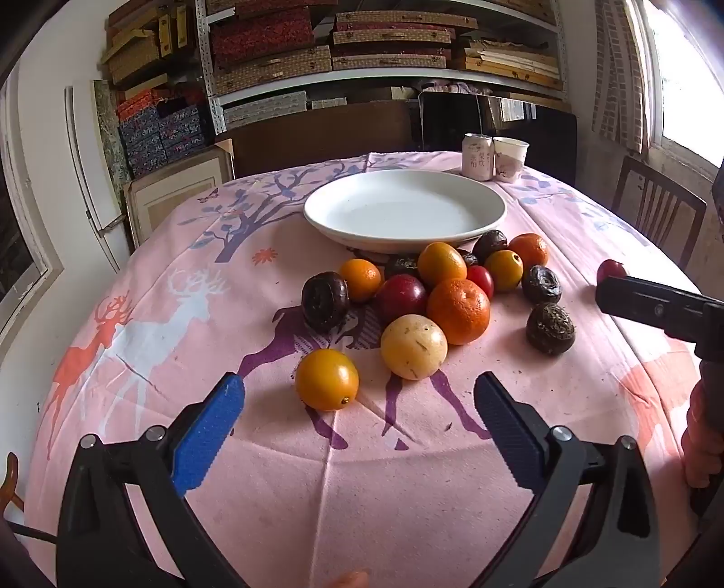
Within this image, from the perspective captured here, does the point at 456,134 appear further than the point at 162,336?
Yes

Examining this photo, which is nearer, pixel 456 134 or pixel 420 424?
pixel 420 424

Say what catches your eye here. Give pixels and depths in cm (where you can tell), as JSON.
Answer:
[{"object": "pale yellow fruit", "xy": [413, 347], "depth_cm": 15.8}, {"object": "white plate", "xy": [492, 212]}, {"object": "wooden chair", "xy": [655, 212]}]

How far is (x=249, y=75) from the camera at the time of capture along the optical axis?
84.9cm

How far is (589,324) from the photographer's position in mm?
179

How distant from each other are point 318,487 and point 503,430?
0.329 feet

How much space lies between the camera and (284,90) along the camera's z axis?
977 mm

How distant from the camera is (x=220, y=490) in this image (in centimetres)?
11.8

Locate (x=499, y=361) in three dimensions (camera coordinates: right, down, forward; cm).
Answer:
(9.9, 4.5, 17.3)

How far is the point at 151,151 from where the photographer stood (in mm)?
1003

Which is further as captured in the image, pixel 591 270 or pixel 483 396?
pixel 591 270

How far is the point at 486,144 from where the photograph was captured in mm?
422

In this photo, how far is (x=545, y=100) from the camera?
0.950 metres

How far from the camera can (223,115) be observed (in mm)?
977

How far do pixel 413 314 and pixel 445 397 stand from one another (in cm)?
5.8

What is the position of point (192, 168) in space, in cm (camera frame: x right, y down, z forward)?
(-75.6, -59.1, 100.6)

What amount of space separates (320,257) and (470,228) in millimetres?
179

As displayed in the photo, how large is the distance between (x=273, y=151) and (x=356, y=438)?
1247mm
